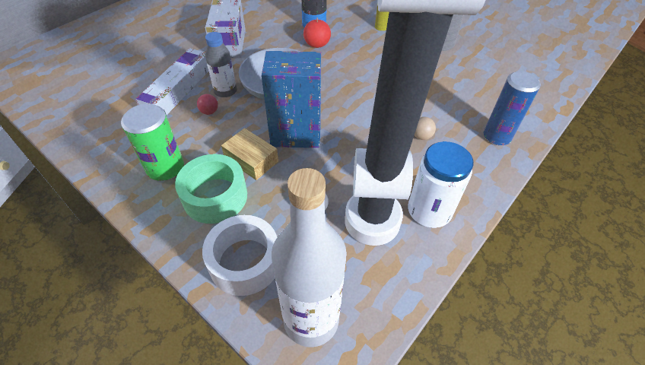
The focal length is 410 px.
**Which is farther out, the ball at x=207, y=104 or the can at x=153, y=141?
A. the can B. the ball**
B

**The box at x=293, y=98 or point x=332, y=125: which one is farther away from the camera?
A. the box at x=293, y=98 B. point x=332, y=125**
B

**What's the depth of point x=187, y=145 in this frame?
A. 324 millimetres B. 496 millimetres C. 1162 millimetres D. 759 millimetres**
D

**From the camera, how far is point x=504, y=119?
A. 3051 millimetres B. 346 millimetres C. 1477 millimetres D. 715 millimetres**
D

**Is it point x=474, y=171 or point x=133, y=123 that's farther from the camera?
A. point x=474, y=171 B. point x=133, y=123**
A

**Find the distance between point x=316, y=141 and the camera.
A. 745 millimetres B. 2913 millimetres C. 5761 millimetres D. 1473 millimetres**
A

